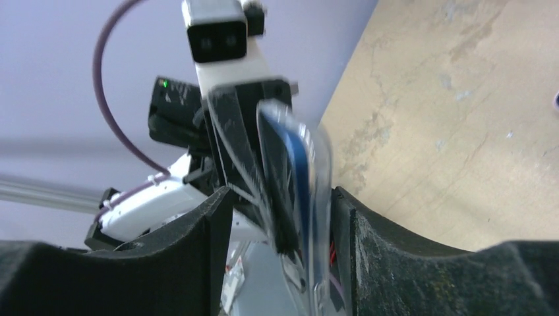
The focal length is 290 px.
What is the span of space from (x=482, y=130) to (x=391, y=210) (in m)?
0.166

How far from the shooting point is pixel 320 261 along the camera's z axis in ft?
0.446

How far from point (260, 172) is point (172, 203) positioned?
226 mm

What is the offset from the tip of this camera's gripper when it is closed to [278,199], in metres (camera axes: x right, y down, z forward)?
(-0.002, 0.008, 0.031)

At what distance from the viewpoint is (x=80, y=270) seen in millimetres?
42

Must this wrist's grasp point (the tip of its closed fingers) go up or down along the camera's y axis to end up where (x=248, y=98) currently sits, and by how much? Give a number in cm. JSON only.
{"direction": "up", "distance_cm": 6.4}

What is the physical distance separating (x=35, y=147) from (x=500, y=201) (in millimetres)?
836

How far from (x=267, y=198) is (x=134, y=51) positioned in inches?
21.21

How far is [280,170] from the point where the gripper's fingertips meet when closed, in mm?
18

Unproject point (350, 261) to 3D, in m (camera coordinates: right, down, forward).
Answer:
(0.024, 0.036, 0.105)

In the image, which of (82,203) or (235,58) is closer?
(235,58)

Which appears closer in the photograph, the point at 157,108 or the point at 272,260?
the point at 157,108

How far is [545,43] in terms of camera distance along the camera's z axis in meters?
0.299

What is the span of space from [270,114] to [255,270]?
736 millimetres

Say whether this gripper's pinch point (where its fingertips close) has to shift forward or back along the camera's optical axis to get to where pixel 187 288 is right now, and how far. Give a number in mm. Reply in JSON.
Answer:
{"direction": "back", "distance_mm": 72}

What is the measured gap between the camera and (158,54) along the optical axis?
0.584 meters

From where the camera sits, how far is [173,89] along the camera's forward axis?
285mm

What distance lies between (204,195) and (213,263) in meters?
0.269

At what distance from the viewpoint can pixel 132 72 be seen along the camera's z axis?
0.586 metres

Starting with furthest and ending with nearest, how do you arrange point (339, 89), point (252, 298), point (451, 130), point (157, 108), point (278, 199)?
point (252, 298)
point (339, 89)
point (451, 130)
point (157, 108)
point (278, 199)

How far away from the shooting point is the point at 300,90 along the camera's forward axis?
69.3cm

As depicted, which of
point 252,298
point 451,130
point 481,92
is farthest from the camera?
point 252,298

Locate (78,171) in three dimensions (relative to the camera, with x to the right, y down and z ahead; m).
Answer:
(-0.482, 0.020, 0.663)

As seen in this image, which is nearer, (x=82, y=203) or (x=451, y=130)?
(x=451, y=130)

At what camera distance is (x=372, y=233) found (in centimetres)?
8.6

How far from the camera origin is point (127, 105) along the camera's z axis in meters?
0.616

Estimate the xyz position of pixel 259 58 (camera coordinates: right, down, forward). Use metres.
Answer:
(-0.021, -0.085, 0.233)
